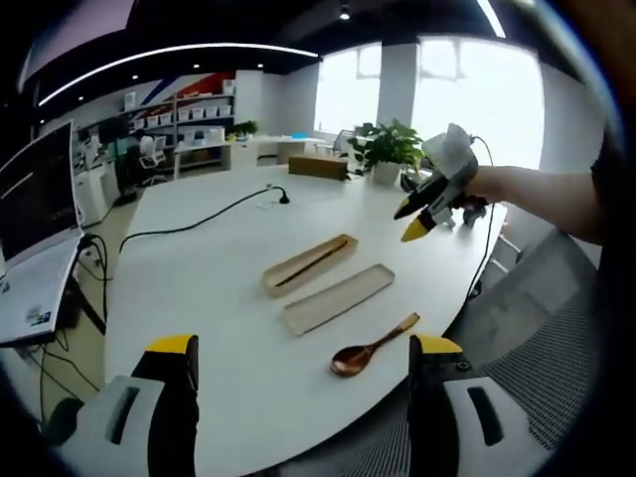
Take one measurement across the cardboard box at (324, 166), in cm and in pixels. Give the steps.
Actual size ≈ 29.6 cm
Endpoints: (289, 161), (346, 169)
Apparent size = √((346 − 289)² + (169 − 161)²) = 58 px
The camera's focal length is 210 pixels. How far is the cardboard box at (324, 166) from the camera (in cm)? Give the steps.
Depth = focal length × actual size ÷ apparent size = 210 × 29.6 ÷ 58 = 107.2 cm
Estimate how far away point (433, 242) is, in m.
0.551
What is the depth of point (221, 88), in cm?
416.1
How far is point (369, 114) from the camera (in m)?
3.038
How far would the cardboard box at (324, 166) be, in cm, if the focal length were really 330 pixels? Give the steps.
Depth = focal length × actual size ÷ apparent size = 330 × 29.6 ÷ 58 = 168.4 cm
